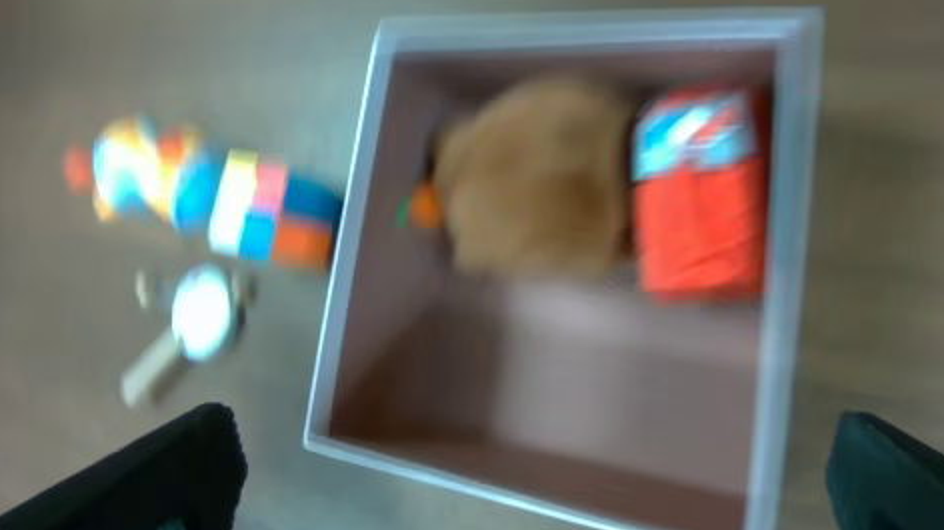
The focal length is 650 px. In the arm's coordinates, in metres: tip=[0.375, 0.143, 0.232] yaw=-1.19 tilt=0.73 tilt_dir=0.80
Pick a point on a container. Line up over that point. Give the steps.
Container: at (561, 397)
Spot straight below the gripper: (705, 378)
Gap right in the picture ≈ -0.074 m
Gap up in the picture ≈ -0.011 m
Picture right, in the arm's axes = (cos(yaw), sin(yaw)) = (cos(-1.19), sin(-1.19)) = (0.372, -0.928)
Picture up, in the arm's axes = (-sin(yaw), cos(yaw)) = (0.928, 0.372)
Move = gap right × picture right + gap up × picture up = -0.074 × (0.372, -0.928) + (-0.011) × (0.928, 0.372) = (-0.038, 0.065) m
Target = tip + move = (0.375, 0.143) + (-0.038, 0.065) = (0.337, 0.208) m
Length of the move = √((-0.038)² + 0.065²) = 0.075 m
Lined up before moving (within 0.02 m)? 0.075 ≥ 0.02, so no
